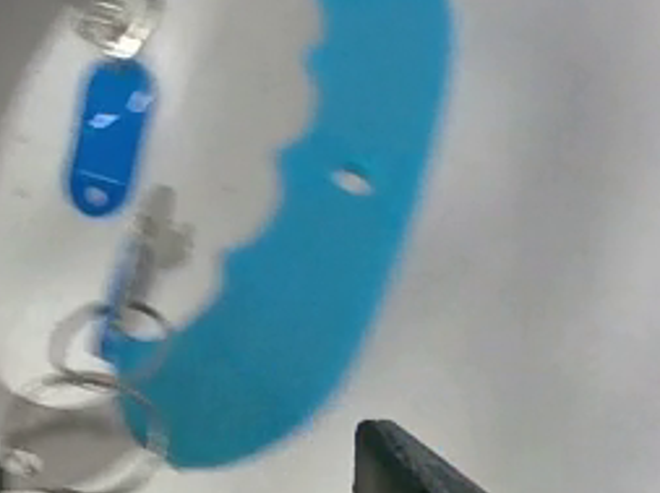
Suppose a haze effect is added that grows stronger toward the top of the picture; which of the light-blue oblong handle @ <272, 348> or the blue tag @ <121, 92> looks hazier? the blue tag
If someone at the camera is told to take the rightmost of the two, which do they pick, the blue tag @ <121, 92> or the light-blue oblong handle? the light-blue oblong handle
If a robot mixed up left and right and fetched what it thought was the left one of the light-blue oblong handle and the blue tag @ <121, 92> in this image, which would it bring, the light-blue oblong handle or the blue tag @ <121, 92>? the light-blue oblong handle
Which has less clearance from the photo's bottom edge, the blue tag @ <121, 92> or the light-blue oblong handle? the light-blue oblong handle
